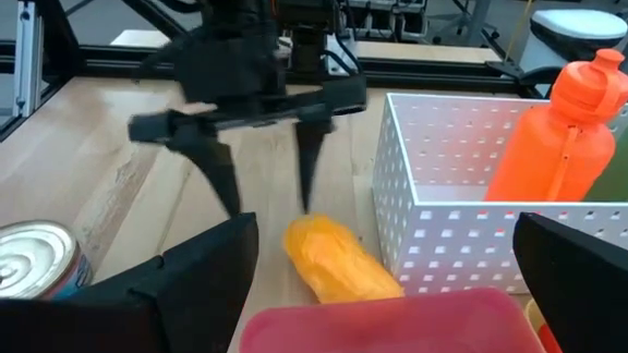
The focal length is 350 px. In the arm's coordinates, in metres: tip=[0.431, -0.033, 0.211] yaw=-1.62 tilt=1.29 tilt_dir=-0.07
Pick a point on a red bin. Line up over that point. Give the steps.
Red bin: pixel (381, 332)
Where the gripper would land: below the image
Gap right in the image ≈ 0.024 m
Gap up in the image ≈ 0.058 m
Image right, in the arm's axes = (cos(yaw), sin(yaw)) = (cos(-1.62), sin(-1.62)) = (-0.049, -0.999)
Image up, in the arm's axes = (-sin(yaw), cos(yaw)) = (0.999, -0.049)
Move = gap right × image right + gap up × image up = 0.024 × (-0.049, -0.999) + 0.058 × (0.999, -0.049) = (0.057, -0.027) m
New position = tip + move = (0.431, -0.033) + (0.057, -0.027) = (0.488, -0.060) m
Distance to move = √(0.057² + (-0.027)²) = 0.063 m
Lined up before moving (within 0.02 m)? 0.063 ≥ 0.02, so no
